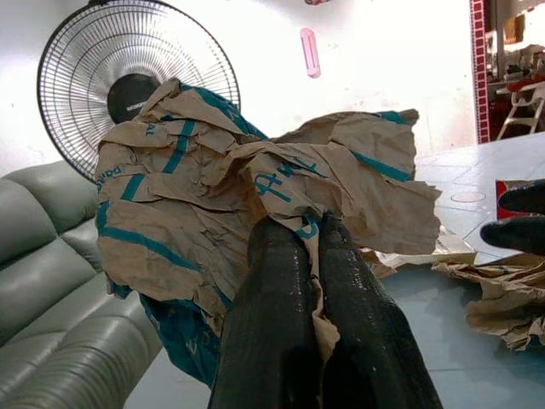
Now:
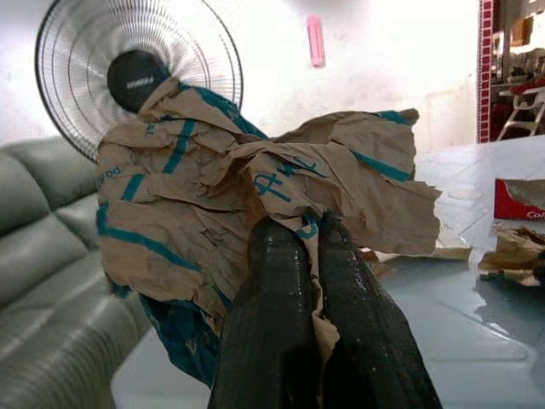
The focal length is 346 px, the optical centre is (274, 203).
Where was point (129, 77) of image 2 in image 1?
[129, 101]
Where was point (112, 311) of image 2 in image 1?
[123, 333]
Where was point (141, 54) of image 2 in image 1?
[139, 77]
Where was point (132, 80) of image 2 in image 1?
[131, 103]
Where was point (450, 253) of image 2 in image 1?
[454, 258]
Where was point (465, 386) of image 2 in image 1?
[477, 395]
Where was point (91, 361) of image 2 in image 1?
[103, 384]
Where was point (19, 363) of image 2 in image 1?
[31, 390]
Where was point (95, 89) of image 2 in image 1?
[96, 114]
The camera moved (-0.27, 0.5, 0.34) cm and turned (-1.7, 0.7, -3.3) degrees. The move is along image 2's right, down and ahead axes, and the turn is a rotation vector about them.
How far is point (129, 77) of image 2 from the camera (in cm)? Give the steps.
Match in image 1: (129, 101)
Lens distortion: small
With the camera's turn undone = (129, 101) rotated by (1.7, -0.7, 3.3) degrees = (129, 81)
Shift in y = 81 - 77 = 4 px, too small to triangulate
Depth ~ 69.4 cm
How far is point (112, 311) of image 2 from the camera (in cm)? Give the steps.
Match in image 1: (123, 333)
Lens distortion: small
With the camera's turn undone = (123, 333) rotated by (1.7, -0.7, 3.3) degrees = (113, 313)
Shift in y = 313 - 311 = 2 px, too small to triangulate
Depth ~ 97.5 cm
